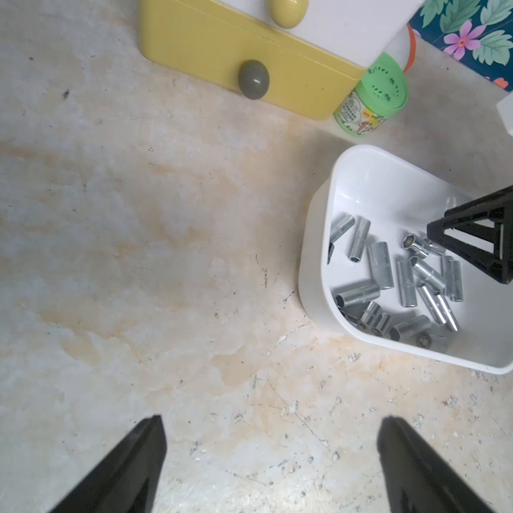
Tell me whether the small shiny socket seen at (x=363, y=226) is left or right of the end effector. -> right
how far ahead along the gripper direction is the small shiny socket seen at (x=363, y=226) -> 24.0 cm
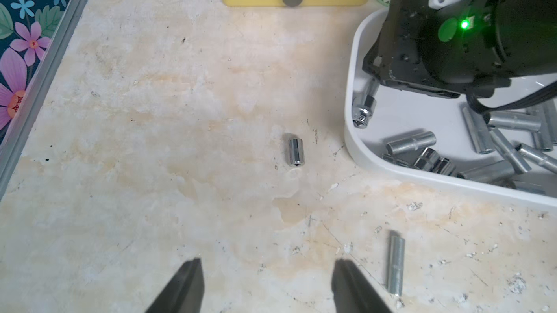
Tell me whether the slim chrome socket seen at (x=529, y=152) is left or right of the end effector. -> right
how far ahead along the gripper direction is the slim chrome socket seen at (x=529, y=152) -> 16.4 cm
